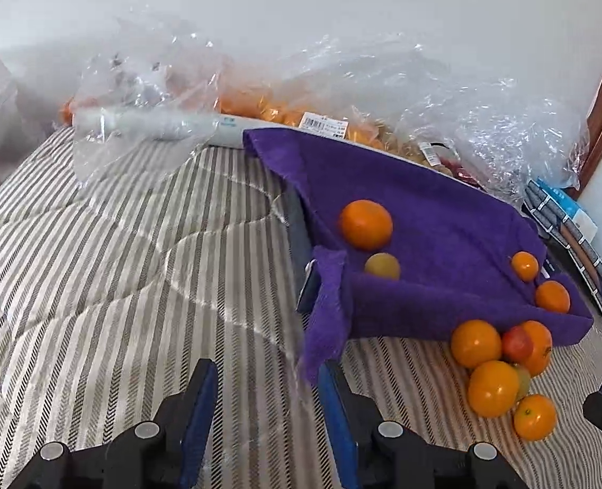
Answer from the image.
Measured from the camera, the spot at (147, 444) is 2.4 in away.
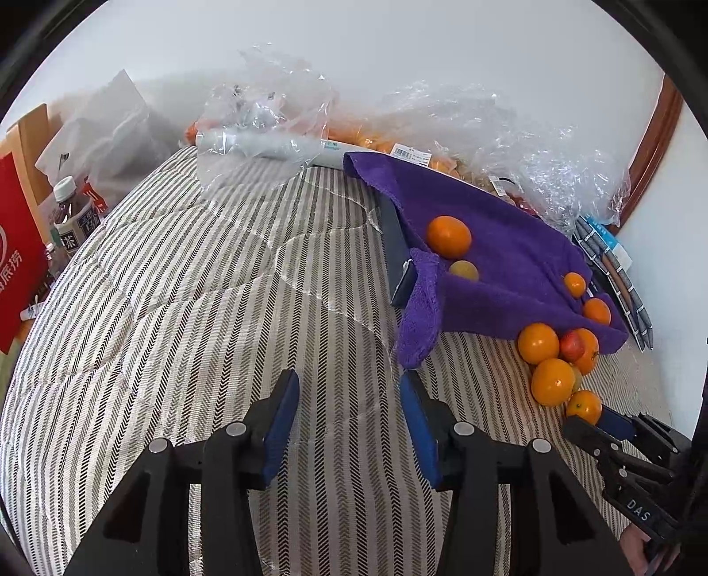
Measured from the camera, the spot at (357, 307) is 6.6 in away.
